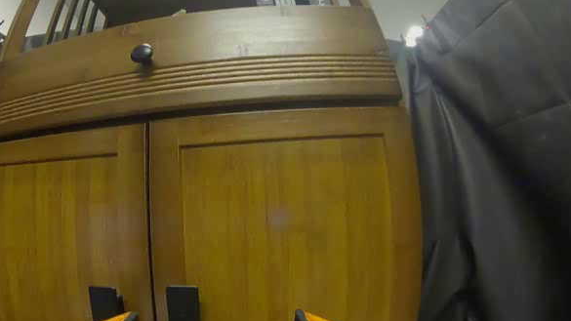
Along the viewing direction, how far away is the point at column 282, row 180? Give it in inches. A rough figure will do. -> 12 inches
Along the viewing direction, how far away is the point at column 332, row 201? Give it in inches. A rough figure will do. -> 12 inches
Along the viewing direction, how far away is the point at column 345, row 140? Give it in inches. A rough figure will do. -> 12 inches
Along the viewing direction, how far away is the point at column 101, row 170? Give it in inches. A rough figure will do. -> 11 inches
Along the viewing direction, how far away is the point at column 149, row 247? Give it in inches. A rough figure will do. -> 11 inches
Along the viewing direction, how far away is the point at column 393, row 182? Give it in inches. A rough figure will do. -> 12 inches
